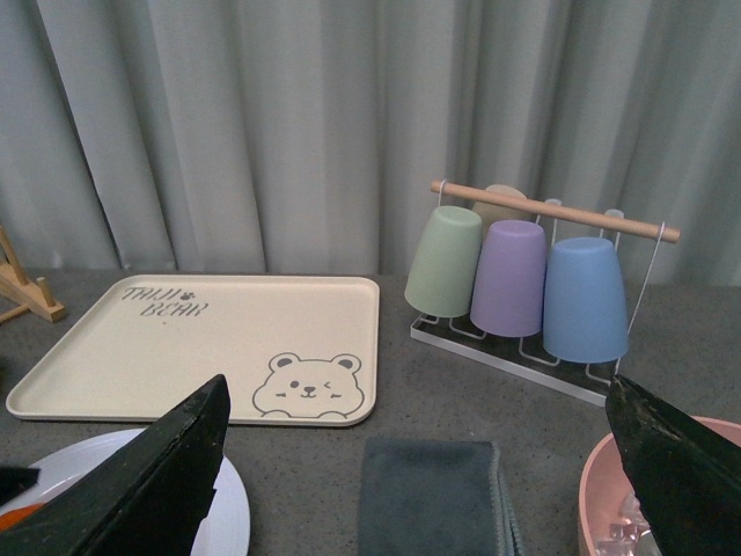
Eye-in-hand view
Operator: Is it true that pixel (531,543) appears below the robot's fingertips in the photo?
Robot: Yep.
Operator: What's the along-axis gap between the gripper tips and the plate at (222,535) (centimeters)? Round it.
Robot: Around 12 centimeters to go.
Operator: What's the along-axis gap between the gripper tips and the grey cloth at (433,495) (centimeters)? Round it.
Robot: Around 17 centimeters to go.
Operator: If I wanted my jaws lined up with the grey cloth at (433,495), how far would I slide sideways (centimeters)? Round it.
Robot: Looks like 4 centimeters right.
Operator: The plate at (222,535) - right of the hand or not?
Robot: Nope
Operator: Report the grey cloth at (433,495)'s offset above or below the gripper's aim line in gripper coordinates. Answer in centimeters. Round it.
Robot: Move the gripper 27 centimeters down.
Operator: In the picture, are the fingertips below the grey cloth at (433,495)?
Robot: Nope.
